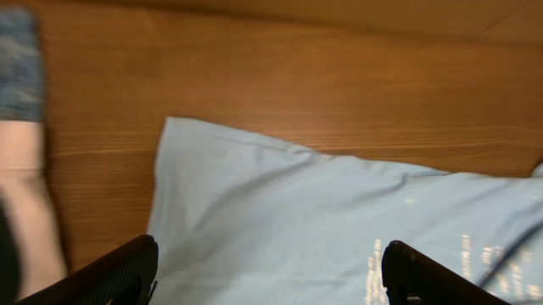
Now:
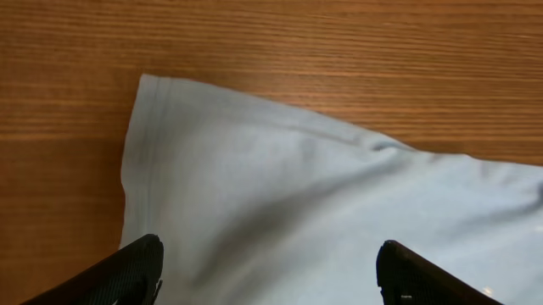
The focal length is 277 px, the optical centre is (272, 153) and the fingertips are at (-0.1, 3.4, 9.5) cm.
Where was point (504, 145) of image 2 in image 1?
[380, 151]
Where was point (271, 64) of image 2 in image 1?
[236, 109]
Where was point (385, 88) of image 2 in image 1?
[303, 120]
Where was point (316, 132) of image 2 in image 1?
[263, 145]
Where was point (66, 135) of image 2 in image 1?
[124, 150]
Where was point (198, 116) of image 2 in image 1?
[197, 139]
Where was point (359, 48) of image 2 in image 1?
[287, 99]
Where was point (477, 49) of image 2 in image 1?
[357, 98]
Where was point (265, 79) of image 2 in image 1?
[233, 117]
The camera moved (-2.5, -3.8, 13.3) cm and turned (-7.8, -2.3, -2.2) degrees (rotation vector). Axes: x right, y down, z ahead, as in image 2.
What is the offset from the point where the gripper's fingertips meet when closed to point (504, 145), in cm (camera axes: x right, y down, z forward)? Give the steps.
Same point in image 1: (380, 151)
Lens distortion: small
Without the rotation = (380, 151) rotated by (7.8, 2.3, 2.2) degrees = (395, 117)
Parallax in x = 395 - 504 = -109 px
Pixels from centre = 395 - 272 = 123 px
Depth = (focal length * move right - pixels from centre * move ahead) / parallax = (277 * (-2.5) - 123 * 13.3) / (-109) = (-692.5 - 1635.9) / (-109) = -2328.4 / (-109) = 21.4 cm
Right of the camera: about 18.2 cm
Down from the camera: about -0.6 cm
Offset = (right, down, depth) - fingertips = (18.2, -0.6, 21.4) - (-0.1, 3.4, 9.5) = (18.3, -4.0, 11.9) cm
Between the fingers? no
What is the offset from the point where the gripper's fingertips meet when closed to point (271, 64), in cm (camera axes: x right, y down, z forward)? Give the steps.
Same point in image 1: (236, 109)
Lens distortion: small
Without the rotation = (236, 109) rotated by (7.8, 2.3, 2.2) degrees = (249, 68)
Parallax in x = 249 - 271 = -22 px
Pixels from centre = 249 - 272 = -23 px
Depth = (focal length * move right - pixels from centre * move ahead) / parallax = (277 * (-2.5) - (-23) * 13.3) / (-22) = (-692.5 - (-305.9)) / (-22) = -386.6 / (-22) = 17.6 cm
Right of the camera = (x - centre x) * depth / focal length = (271 - 272) * 17.6 / 277 = -0.1 cm
Down from the camera = (y - centre y) * depth / focal length = (64 - 153) * 17.6 / 277 = -5.7 cm
Offset = (right, down, depth) - fingertips = (-0.1, -5.7, 17.6) - (-0.1, 3.4, 9.5) = (0.0, -9.1, 8.1) cm
Between the fingers? no
